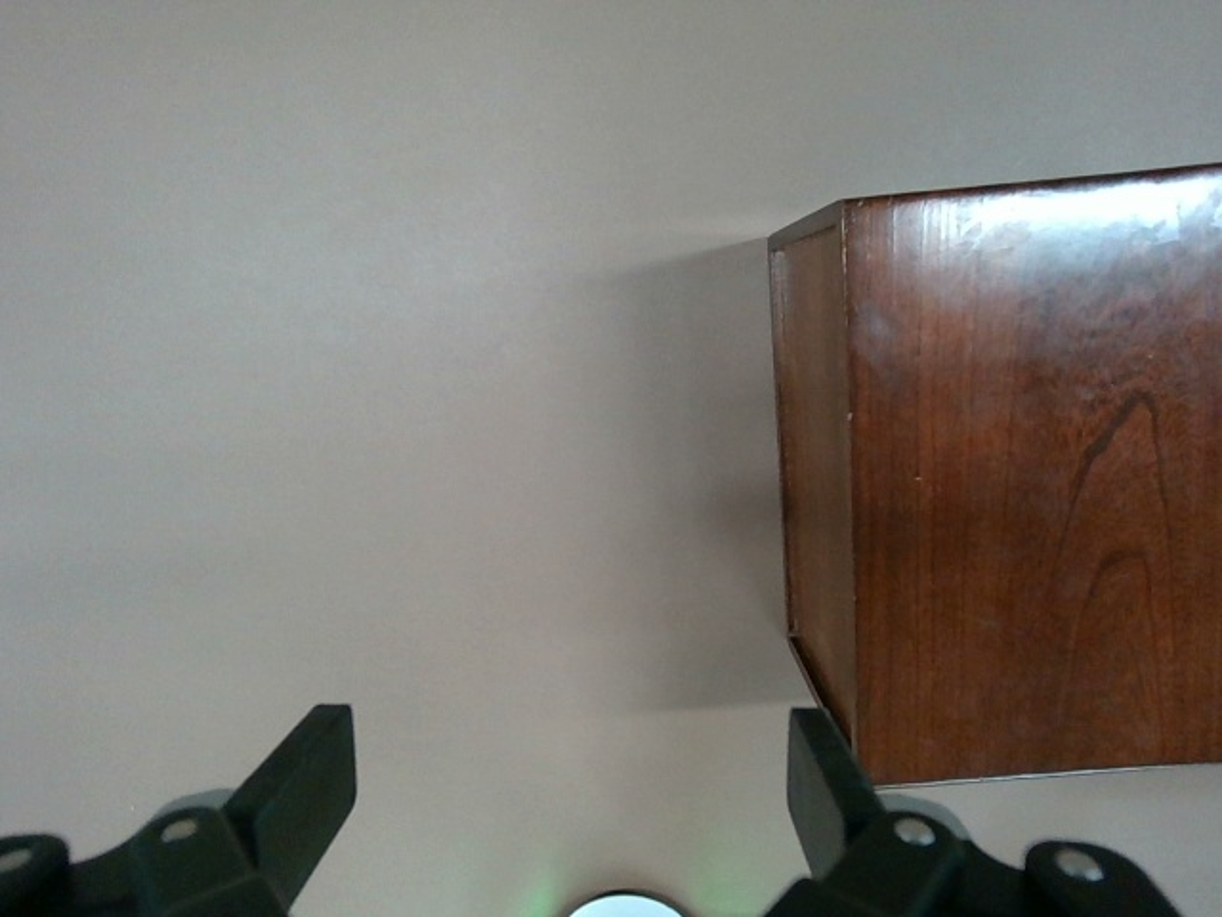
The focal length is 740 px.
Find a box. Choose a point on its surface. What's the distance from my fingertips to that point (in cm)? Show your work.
Where the fingertips would meet: at (570, 746), depth ~ 16.4 cm
Box: at (1030, 478), depth ~ 40.7 cm
Forward = object depth - fingertip depth = 40.7 - 16.4 = 24.3 cm
Right of the fingertips ~ 23.9 cm
Down from the fingertips ~ -5.6 cm
Total distance = sqrt(forward**2 + right**2 + down**2) = sqrt(24.3**2 + 23.9**2 + (-5.6)**2) = 34.5 cm
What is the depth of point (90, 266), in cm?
60.1
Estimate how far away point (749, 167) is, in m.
0.576
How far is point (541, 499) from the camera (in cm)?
63.4
